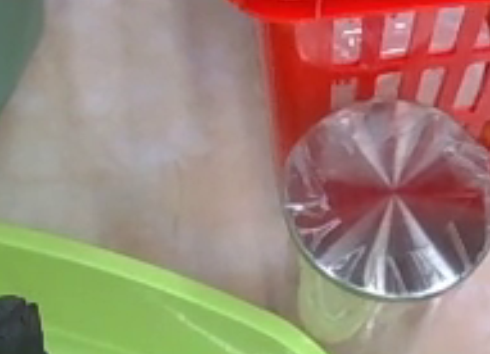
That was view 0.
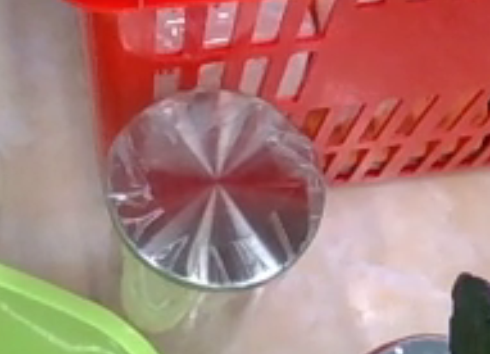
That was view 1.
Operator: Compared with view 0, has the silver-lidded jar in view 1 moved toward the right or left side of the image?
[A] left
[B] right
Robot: [A]
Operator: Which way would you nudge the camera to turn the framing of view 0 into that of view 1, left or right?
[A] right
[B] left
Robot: [A]
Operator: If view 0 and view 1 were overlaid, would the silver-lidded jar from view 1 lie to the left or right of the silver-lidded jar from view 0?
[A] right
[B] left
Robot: [B]
